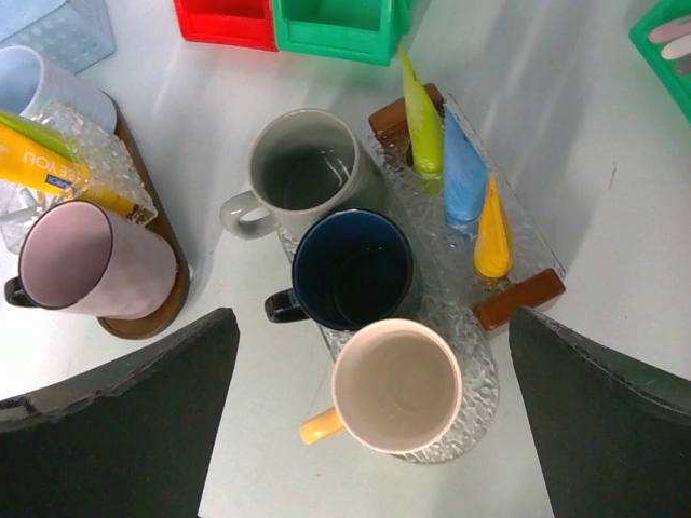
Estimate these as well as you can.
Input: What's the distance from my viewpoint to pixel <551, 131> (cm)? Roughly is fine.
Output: The depth is 39 centimetres.
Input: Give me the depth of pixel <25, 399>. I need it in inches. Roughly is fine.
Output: The depth is 3 inches.
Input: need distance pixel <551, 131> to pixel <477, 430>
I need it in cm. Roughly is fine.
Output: Roughly 26 centimetres.
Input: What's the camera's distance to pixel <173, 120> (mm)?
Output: 520 millimetres from the camera.
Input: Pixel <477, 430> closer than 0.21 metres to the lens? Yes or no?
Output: no
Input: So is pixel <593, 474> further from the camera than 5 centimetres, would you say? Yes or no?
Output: yes
